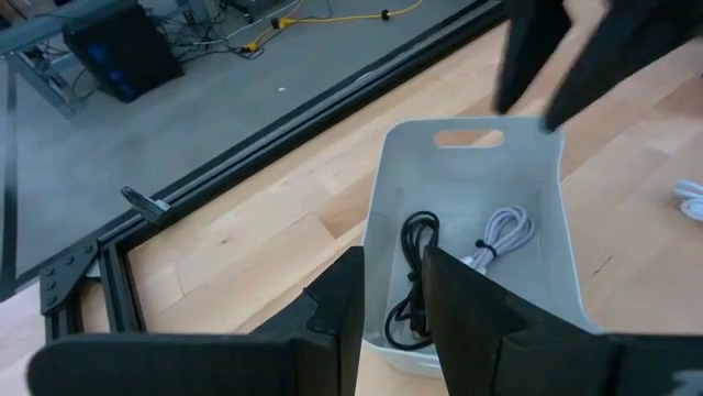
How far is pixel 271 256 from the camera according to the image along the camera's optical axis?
363 mm

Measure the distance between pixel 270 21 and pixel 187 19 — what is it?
77.4 cm

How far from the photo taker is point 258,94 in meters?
2.418

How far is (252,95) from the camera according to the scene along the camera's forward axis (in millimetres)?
2432

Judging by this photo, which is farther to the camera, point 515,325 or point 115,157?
point 115,157

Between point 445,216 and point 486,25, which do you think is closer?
point 445,216

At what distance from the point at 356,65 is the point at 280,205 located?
87.98 inches

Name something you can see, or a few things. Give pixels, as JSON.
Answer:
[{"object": "white coiled cable", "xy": [500, 237]}, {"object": "black coiled cable", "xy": [415, 275]}]

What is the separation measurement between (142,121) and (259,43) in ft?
3.596

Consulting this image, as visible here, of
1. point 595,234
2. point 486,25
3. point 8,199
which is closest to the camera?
point 595,234

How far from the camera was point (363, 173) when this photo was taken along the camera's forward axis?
409mm

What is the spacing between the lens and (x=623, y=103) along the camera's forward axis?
396mm

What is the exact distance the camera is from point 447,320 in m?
0.075

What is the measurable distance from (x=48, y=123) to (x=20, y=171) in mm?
528

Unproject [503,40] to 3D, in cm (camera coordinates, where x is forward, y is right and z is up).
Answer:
(52.1, 22.0, 23.9)

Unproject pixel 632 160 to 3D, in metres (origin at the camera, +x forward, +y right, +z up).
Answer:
(0.348, 0.275, 0.042)

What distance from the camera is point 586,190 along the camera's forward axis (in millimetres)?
338

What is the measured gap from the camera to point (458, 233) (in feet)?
1.091
